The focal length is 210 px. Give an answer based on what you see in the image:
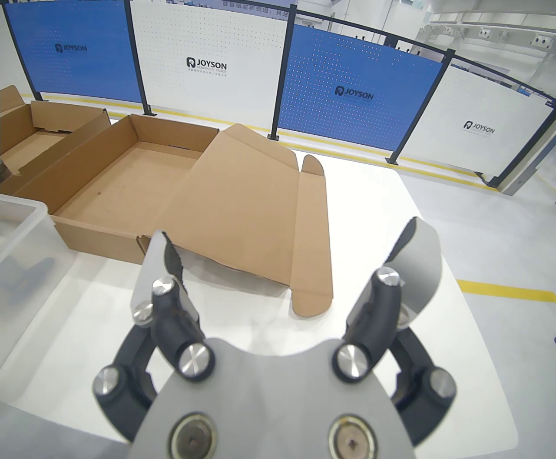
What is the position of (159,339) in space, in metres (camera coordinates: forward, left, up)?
(0.066, 0.039, -0.039)

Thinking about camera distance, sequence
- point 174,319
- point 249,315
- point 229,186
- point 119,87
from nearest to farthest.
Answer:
point 174,319 → point 249,315 → point 229,186 → point 119,87

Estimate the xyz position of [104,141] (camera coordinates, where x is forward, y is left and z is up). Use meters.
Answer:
(0.400, 0.349, 0.158)

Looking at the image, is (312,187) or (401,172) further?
(401,172)

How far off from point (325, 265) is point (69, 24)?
3.268m

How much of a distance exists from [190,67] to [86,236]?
2.460m

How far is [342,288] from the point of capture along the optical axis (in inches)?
12.50

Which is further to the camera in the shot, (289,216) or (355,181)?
(355,181)

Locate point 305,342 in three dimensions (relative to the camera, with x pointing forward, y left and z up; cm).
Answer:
(25.8, -3.6, -15.3)

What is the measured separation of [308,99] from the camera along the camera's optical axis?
7.116 feet

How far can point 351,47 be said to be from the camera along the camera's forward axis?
5.920ft

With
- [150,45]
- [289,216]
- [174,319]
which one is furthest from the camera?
[150,45]

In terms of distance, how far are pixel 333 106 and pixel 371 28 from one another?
72.2 cm

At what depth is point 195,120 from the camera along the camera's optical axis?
7.672ft

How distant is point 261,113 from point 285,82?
40.3cm

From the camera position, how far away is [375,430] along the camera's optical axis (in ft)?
0.150

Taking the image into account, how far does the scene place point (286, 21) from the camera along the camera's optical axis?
1.729 m

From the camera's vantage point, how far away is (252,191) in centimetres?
38.3

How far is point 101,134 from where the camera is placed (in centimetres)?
39.3

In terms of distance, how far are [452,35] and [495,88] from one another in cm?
92.0

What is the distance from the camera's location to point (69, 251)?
0.902ft

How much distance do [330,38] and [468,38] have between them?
185.9cm

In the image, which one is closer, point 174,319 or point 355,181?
point 174,319
